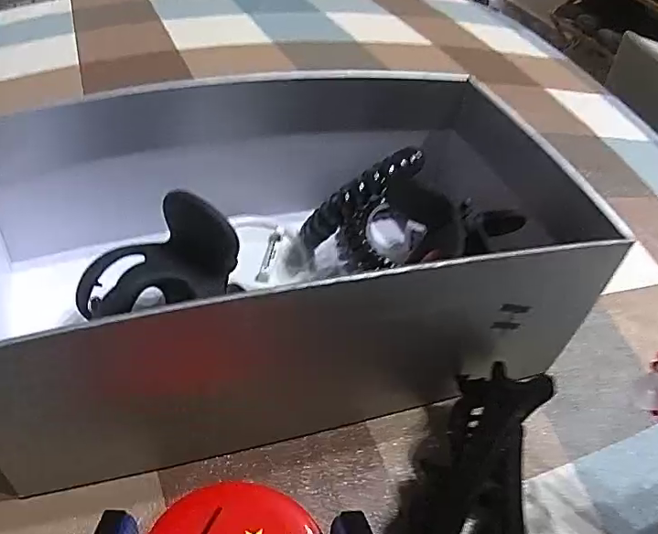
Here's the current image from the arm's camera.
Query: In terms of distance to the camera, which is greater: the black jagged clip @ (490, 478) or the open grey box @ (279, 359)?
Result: The black jagged clip
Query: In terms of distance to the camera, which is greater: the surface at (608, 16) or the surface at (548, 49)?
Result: The surface at (608, 16)
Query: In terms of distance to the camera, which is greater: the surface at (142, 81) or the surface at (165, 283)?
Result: The surface at (142, 81)
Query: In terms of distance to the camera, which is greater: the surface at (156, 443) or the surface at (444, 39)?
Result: The surface at (444, 39)
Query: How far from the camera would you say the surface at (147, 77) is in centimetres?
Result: 30.9 centimeters
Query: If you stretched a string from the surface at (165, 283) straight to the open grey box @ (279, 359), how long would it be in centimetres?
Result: 4.7 centimeters
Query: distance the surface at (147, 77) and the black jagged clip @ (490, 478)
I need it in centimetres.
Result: 28.0 centimeters
